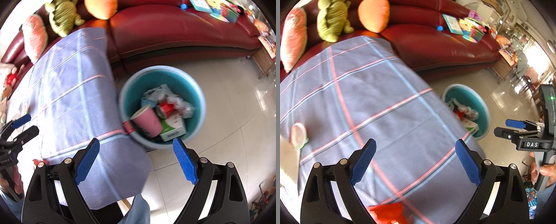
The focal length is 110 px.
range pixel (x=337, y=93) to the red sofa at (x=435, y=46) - 608 millimetres
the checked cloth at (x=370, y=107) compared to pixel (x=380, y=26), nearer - The checked cloth at (x=370, y=107)
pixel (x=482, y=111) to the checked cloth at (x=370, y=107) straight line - 437 millimetres
